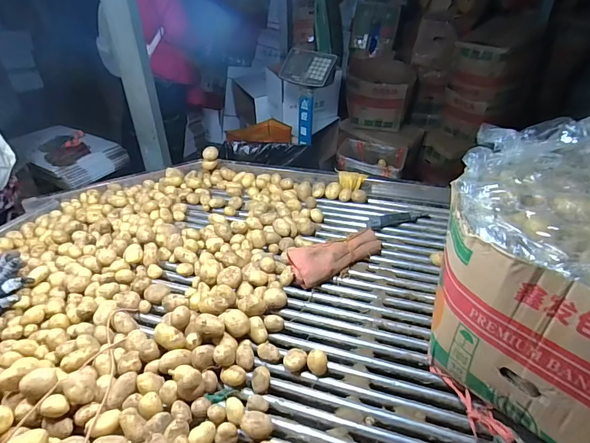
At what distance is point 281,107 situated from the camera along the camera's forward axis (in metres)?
2.217

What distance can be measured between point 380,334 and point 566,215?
36.9 centimetres

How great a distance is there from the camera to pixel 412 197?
1083 millimetres

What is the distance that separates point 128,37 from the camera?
121.3 cm

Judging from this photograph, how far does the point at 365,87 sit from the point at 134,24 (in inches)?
51.81

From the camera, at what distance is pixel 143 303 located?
781mm

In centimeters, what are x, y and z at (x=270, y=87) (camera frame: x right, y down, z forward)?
(-15.0, -83.6, 233.4)

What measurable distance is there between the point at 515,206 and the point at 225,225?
0.636m

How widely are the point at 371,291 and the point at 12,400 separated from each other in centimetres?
67.0

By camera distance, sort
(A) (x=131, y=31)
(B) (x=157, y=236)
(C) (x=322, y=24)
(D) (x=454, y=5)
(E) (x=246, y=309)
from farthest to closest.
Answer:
(C) (x=322, y=24) → (D) (x=454, y=5) → (A) (x=131, y=31) → (B) (x=157, y=236) → (E) (x=246, y=309)

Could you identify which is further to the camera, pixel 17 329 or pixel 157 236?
pixel 157 236

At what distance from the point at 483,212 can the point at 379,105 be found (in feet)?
5.261

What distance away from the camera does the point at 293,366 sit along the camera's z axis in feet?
2.106

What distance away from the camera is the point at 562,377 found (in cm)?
46.0

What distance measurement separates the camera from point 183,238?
951 mm

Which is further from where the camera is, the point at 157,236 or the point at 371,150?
the point at 371,150

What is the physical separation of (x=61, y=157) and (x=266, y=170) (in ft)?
4.889

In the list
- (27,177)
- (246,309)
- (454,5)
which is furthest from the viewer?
(454,5)

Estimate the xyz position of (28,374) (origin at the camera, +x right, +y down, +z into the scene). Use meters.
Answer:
(-0.416, 0.238, 0.584)

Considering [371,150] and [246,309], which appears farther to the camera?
[371,150]

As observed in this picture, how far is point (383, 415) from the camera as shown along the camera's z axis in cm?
58.8

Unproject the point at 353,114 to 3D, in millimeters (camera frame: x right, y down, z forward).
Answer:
(346, -628, 2198)

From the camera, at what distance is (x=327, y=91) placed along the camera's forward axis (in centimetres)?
228.7
